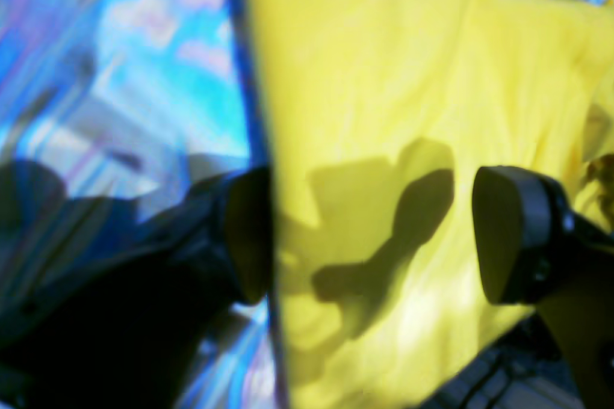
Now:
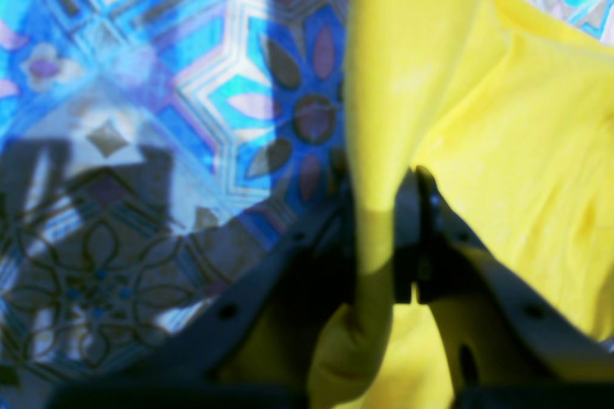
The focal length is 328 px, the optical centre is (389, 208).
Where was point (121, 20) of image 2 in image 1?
out of view
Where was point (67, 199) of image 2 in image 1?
out of view
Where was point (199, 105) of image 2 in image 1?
out of view
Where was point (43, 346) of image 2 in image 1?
out of view
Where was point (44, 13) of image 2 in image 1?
out of view
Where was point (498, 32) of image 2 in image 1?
out of view
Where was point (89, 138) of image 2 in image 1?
out of view
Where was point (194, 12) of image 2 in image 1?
out of view
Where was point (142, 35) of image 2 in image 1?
out of view
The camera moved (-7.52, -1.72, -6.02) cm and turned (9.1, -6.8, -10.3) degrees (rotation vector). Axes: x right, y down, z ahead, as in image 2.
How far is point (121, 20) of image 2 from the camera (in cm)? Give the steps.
Match in image 1: out of view, so can't triangulate
Estimated depth ≈ 8.5 cm
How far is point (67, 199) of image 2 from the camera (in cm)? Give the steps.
Match in image 1: out of view, so can't triangulate
Estimated depth ≈ 8.7 cm
